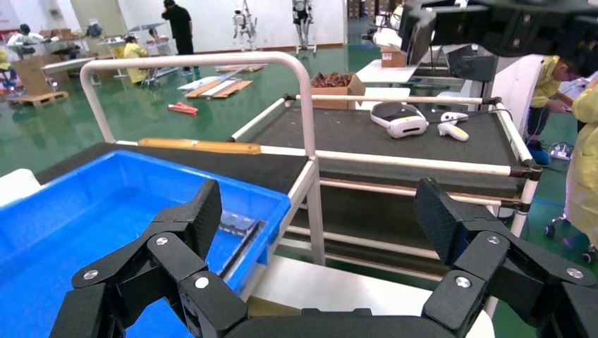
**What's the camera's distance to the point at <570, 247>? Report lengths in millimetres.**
1649 millimetres, roughly.

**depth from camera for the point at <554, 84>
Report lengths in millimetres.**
Looks like 2022 millimetres.

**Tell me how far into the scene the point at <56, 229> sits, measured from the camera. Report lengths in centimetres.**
Maybe 49.6 centimetres.

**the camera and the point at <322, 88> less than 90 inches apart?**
yes

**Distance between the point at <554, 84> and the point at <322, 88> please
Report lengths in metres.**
That's roughly 1.609 metres.

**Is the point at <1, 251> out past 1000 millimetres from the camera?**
no

